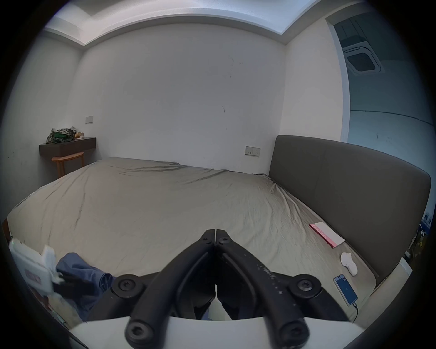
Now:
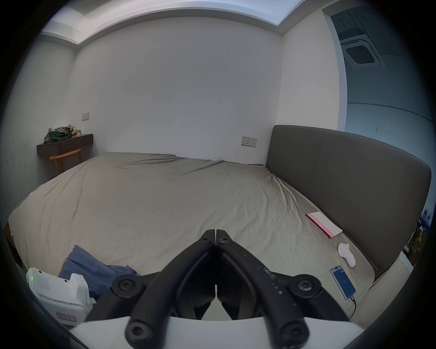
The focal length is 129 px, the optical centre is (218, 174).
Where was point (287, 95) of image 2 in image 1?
[290, 105]
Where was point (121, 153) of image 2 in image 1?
[124, 159]
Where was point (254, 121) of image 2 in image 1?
[258, 131]
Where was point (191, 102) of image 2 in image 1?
[197, 111]
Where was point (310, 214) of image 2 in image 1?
[313, 224]
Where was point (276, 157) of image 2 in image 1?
[280, 167]
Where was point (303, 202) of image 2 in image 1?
[306, 212]
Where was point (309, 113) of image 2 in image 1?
[313, 124]
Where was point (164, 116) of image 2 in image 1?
[169, 123]
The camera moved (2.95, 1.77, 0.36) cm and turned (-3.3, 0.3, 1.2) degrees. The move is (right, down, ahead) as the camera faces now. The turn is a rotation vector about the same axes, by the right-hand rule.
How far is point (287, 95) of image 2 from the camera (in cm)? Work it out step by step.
Same point in image 1: (290, 105)
Lens distortion: too large to triangulate
Depth by eye ≈ 107.7 cm
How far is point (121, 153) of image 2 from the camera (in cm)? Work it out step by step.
Same point in image 1: (124, 159)
Lens distortion: too large to triangulate
Depth by eye ≈ 117.7 cm
